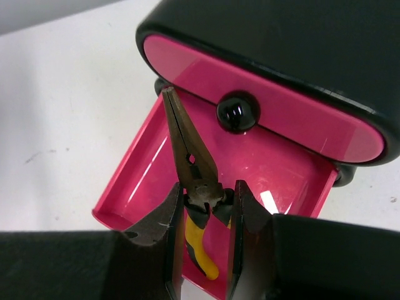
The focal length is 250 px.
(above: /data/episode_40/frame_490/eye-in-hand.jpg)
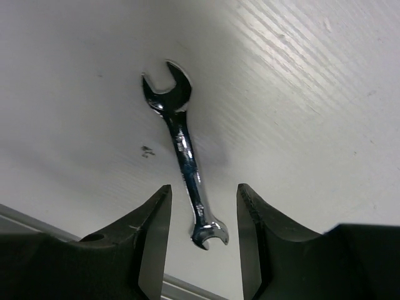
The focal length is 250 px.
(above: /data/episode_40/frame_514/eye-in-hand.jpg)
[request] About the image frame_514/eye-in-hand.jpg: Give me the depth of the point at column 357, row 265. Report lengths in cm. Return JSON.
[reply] {"answer_cm": 3.2}
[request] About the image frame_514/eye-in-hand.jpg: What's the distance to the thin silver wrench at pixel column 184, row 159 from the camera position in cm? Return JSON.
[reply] {"answer_cm": 16.6}
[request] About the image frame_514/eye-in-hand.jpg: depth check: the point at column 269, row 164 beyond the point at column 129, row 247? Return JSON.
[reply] {"answer": true}
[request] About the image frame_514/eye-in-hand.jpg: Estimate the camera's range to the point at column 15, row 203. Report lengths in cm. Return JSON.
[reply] {"answer_cm": 19.2}
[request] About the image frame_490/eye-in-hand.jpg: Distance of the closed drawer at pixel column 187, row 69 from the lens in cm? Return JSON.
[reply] {"answer_cm": 18.2}
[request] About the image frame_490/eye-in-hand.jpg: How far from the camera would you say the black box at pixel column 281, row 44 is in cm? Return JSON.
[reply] {"answer_cm": 15.1}
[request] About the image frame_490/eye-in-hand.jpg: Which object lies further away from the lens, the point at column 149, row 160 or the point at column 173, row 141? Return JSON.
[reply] {"answer": "point at column 149, row 160"}
